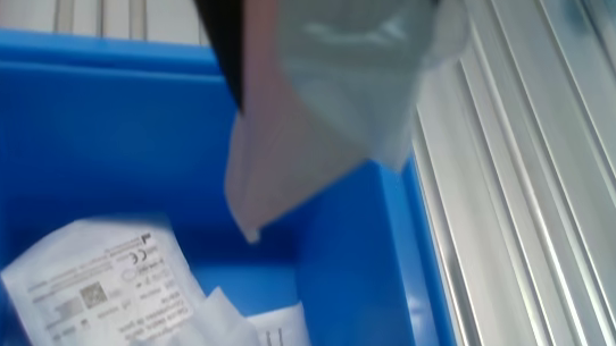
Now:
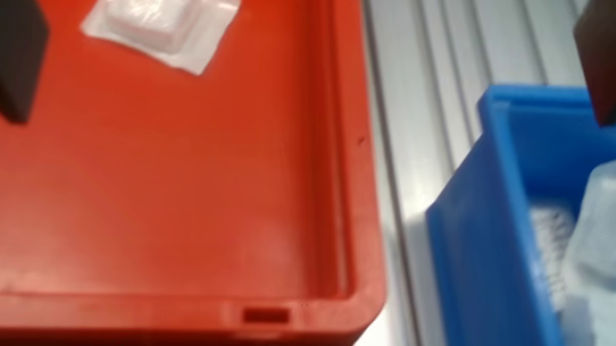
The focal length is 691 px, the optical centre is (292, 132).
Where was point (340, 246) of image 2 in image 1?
out of view
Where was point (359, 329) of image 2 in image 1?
out of view
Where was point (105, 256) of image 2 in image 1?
out of view
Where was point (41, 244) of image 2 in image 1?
out of view
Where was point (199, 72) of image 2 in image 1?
out of view
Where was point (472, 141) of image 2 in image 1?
hidden
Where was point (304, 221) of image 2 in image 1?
out of view
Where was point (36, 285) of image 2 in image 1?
out of view
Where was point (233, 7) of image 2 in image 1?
out of view
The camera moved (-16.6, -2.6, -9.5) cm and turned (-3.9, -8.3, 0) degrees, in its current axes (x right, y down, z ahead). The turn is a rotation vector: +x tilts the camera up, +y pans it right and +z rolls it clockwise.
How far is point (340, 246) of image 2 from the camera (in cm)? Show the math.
In image 1: out of view, so can't triangulate
Estimated depth: about 34.3 cm
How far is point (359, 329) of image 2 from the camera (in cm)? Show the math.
In image 1: out of view, so can't triangulate
Estimated depth: about 31.0 cm
